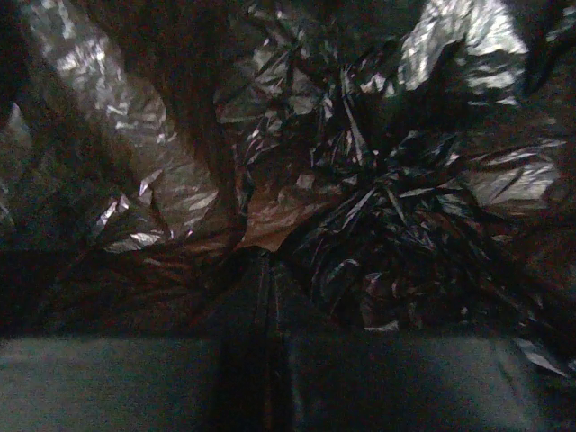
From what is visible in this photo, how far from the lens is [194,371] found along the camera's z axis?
0.108ft

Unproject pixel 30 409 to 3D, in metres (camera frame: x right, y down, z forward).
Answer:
(-0.020, 0.015, 0.029)

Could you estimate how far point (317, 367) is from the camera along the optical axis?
0.107ft

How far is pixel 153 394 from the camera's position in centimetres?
3.0

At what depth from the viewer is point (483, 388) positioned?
0.103 feet

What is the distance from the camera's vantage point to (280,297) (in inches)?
4.05

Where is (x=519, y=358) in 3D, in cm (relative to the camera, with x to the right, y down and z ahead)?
(2.0, 1.2, 3.4)

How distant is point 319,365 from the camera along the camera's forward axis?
0.107 ft

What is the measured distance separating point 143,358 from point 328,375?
0.61 inches

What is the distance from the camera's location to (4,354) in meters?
0.032

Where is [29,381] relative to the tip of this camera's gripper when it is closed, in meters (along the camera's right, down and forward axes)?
(-0.013, -0.006, -0.118)

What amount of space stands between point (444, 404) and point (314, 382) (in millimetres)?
10

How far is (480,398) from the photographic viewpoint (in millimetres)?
31

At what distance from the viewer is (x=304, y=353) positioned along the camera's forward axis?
0.034 m

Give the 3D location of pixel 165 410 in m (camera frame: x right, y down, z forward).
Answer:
(-0.010, 0.015, 0.030)

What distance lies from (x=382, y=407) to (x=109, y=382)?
2.2 centimetres
